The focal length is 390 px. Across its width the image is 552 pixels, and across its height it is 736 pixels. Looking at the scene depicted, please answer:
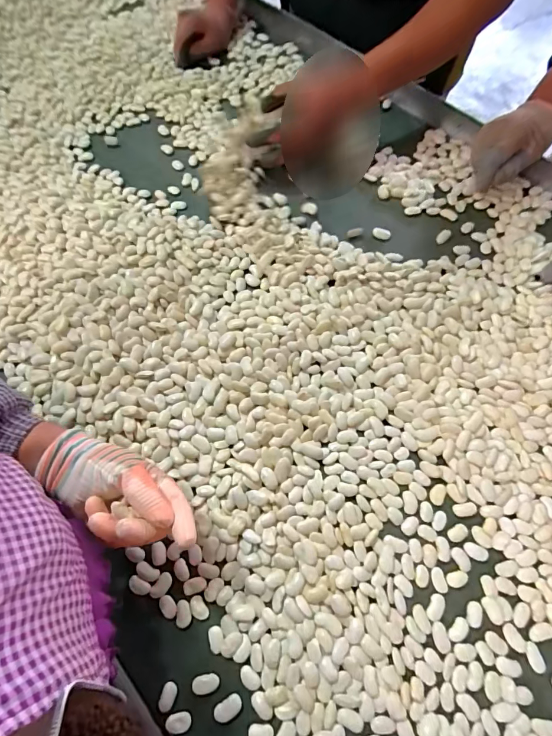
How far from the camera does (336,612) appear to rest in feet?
1.195

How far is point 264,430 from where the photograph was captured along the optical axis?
43.8cm

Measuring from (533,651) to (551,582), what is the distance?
0.221ft

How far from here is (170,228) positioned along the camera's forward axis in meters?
0.554

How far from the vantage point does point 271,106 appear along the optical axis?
0.574 metres

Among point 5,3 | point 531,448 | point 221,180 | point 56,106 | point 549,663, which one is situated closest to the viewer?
point 549,663

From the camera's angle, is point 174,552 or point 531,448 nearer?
point 174,552

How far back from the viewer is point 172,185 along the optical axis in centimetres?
61.4

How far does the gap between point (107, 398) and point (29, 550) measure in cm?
24.0

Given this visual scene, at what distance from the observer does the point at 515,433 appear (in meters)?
0.456

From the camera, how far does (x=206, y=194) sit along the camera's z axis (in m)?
0.592

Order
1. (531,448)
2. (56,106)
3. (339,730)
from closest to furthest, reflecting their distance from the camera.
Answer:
(339,730)
(531,448)
(56,106)

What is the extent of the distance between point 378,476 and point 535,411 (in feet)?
0.659

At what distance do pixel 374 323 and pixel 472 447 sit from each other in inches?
7.36

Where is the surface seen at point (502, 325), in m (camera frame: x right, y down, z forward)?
(0.287, -0.051, 0.513)

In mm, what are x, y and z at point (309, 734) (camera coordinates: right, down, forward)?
(28, 322, 327)

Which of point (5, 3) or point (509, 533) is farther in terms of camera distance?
point (5, 3)

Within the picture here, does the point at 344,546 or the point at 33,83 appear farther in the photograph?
the point at 33,83

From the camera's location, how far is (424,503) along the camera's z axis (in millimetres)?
424

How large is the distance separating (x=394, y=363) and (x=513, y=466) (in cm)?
17.1

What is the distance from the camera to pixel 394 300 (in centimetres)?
52.3

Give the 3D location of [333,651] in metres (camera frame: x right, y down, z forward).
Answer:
(0.052, 0.265, 0.351)

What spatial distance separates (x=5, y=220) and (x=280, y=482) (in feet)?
1.805
